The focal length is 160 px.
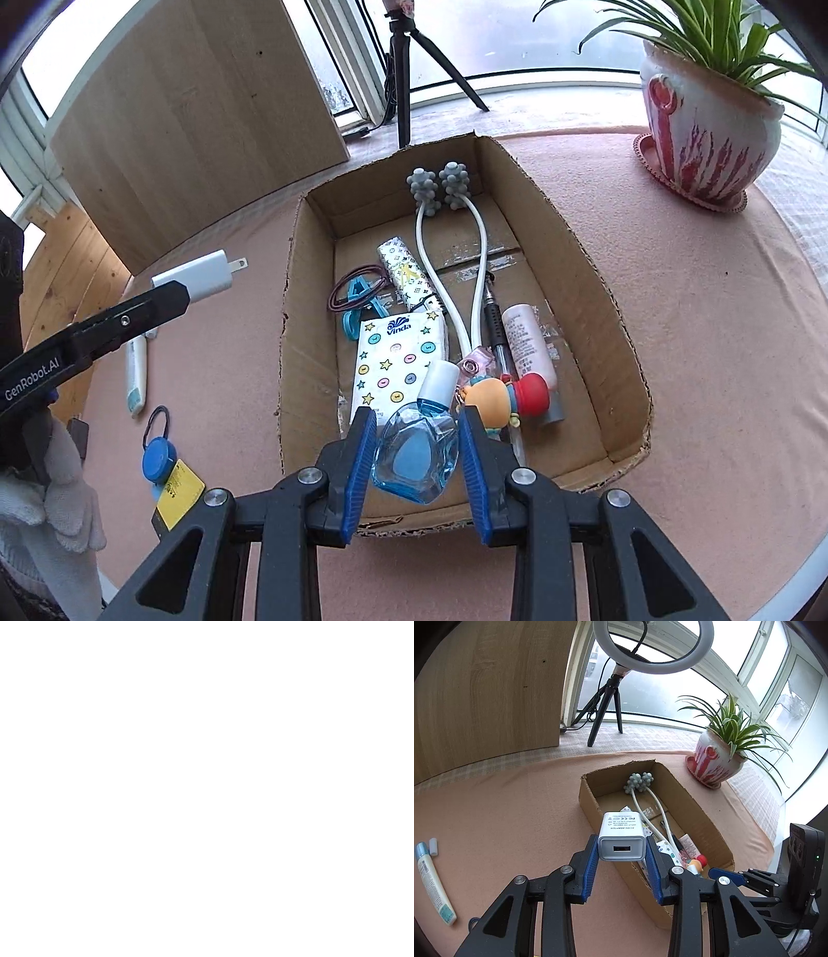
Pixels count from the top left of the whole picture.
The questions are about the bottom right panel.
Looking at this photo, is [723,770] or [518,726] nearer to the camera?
[518,726]

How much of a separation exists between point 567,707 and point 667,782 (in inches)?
13.06

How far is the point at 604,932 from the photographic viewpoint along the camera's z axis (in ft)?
0.497

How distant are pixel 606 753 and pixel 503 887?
0.345 metres

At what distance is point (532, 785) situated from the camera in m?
0.258

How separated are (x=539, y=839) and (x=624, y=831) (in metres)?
0.164

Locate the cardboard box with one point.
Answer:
(694, 804)

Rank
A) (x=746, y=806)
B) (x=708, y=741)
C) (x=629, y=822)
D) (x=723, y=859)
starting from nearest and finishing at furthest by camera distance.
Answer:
(x=629, y=822), (x=723, y=859), (x=708, y=741), (x=746, y=806)

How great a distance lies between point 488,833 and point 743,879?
37.0 cm

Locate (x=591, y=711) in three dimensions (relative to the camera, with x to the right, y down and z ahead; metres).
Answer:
(-0.077, -0.216, 0.356)

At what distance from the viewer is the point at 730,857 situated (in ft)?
0.714

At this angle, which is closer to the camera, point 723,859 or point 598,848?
point 598,848

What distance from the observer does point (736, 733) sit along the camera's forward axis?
0.919 ft

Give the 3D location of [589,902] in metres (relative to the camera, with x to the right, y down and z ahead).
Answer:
(-0.043, 0.141, 0.175)

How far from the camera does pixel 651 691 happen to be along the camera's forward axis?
1.660 feet

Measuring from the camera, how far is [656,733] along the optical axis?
55.9cm

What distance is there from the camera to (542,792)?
0.845 feet

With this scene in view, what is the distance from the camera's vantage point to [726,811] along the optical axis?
15.41 inches
